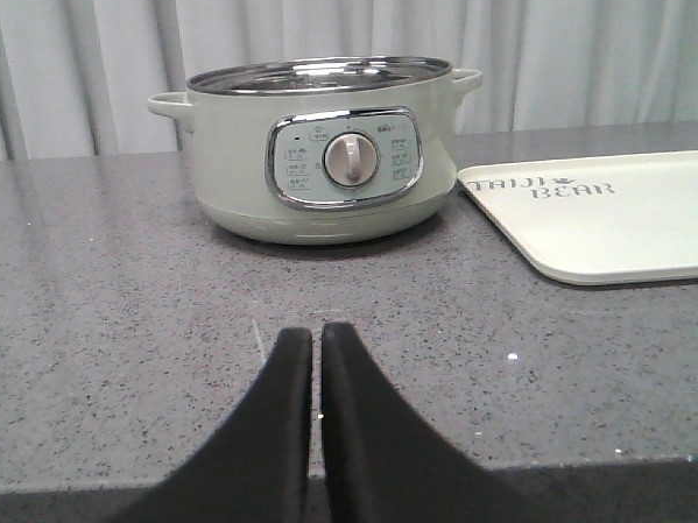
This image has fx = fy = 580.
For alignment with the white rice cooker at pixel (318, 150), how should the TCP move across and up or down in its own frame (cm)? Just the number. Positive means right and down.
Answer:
[1.0, 3.7]
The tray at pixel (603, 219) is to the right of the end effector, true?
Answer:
yes
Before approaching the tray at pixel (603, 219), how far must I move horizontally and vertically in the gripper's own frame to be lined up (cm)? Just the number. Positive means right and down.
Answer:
[25.4, 11.1]
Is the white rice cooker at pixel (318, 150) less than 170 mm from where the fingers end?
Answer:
no
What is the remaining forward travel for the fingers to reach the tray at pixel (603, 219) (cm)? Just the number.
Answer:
35.3
